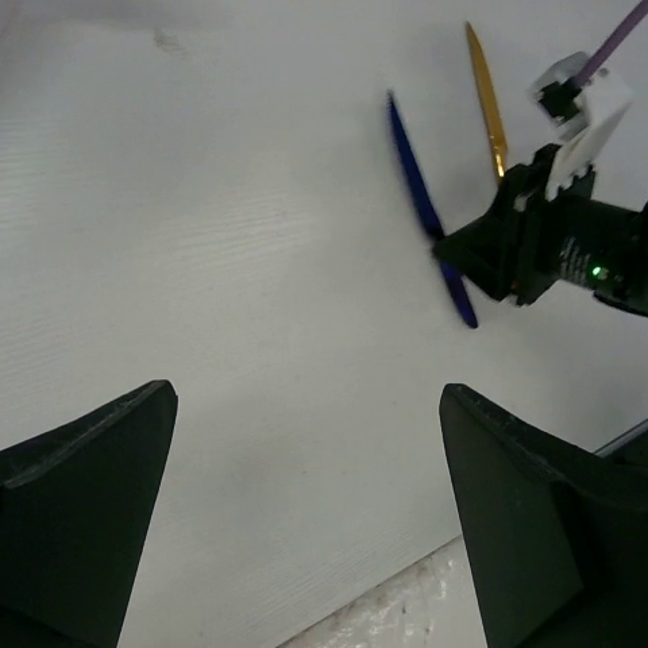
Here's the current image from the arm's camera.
Should the gripper translate right or left in the image frame to increase separation from the gold knife seen at <496, 128>?
Answer: left
Would the gripper's fingertips be past the gold knife seen at <496, 128> after a 70 centimetres push forward?
Answer: yes
